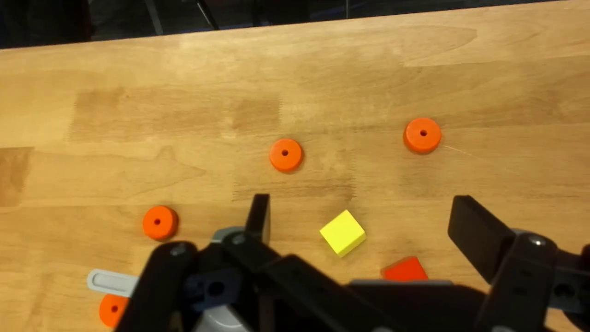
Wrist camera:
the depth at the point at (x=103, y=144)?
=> 415 mm
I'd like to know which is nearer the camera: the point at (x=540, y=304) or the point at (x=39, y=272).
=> The point at (x=540, y=304)
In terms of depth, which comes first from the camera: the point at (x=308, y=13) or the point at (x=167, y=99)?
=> The point at (x=167, y=99)
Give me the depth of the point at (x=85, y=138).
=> 421 mm
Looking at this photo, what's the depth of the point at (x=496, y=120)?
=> 356 mm
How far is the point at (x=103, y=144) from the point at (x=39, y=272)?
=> 162 mm
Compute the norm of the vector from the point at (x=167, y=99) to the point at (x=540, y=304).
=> 419 mm
